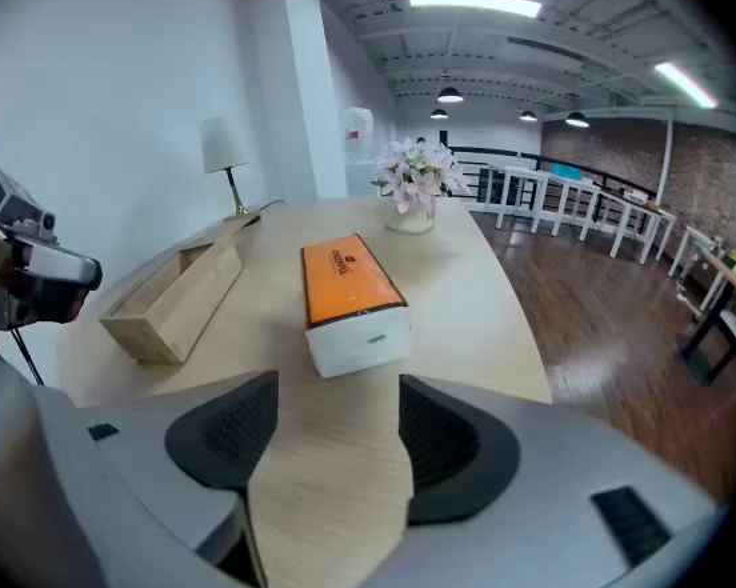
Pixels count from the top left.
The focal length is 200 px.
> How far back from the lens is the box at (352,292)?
The box at (352,292) sits about 15.3 cm away.
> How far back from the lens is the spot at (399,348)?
The spot at (399,348) sits about 18.8 cm away.
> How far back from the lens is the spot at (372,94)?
The spot at (372,94) sits about 283.0 cm away.
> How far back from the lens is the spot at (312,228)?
The spot at (312,228) sits about 51.1 cm away.
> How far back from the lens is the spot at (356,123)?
The spot at (356,123) sits about 132.0 cm away.
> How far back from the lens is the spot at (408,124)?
The spot at (408,124) sits about 423.8 cm away.
